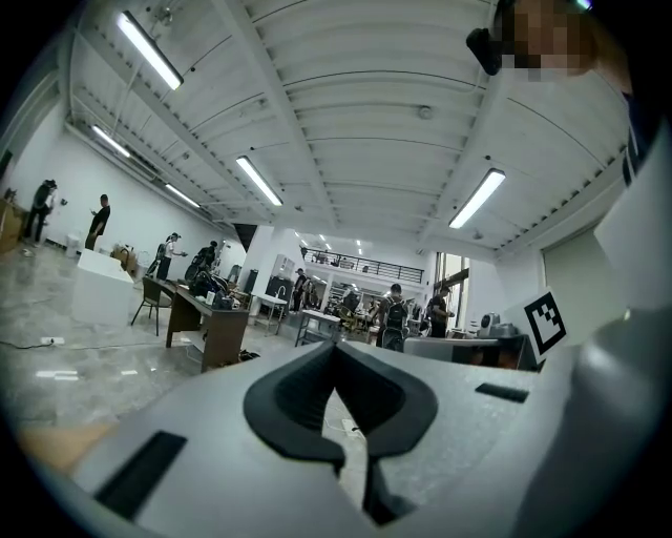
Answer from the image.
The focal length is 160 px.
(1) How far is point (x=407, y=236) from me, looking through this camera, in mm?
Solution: Roughly 3313 millimeters from the viewpoint.
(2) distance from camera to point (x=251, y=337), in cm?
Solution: Roughly 265.3 centimeters from the viewpoint.
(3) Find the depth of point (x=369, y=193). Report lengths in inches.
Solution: Looks like 97.2 inches.
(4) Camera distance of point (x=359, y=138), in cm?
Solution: Close to 152.0 centimeters.
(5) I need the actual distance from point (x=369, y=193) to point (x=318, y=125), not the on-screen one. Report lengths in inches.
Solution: Somewhere around 52.4 inches.
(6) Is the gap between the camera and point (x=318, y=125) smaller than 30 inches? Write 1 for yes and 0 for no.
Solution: 0
